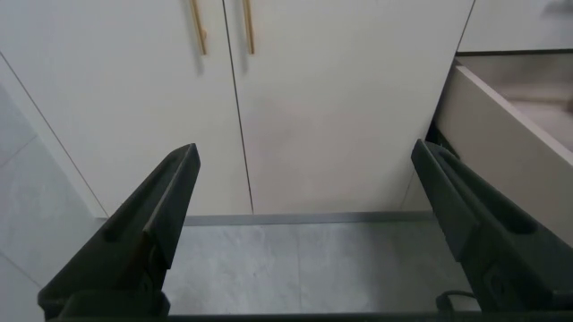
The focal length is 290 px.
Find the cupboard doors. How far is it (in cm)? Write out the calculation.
Location: (268, 98)
Edges: (240, 106), (434, 106)
Span in the image = 434 - 240 = 194 px
True span ≈ 38.4 cm
Distance from the camera = focal length · true span / span in the image = 290 · 38.4 / 194 = 57.4 cm
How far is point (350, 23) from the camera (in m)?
0.469
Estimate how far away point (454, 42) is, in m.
0.494
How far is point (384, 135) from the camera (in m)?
0.616
